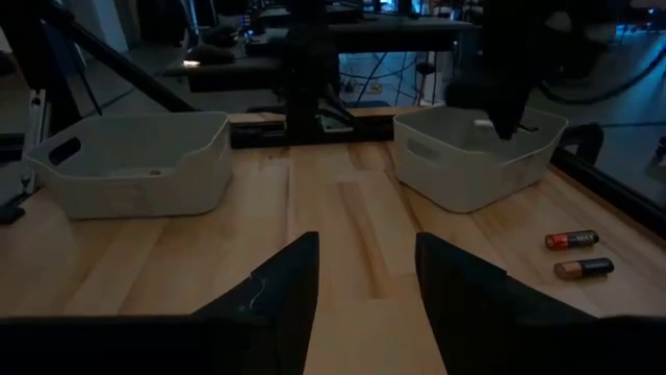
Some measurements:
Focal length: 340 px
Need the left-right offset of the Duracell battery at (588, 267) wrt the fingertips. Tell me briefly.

For the Duracell battery at (588, 267): 214 mm to the right.

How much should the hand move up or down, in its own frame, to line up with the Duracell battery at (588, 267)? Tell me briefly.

Shift 113 mm down.

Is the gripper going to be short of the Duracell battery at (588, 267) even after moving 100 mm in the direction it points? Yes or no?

Yes

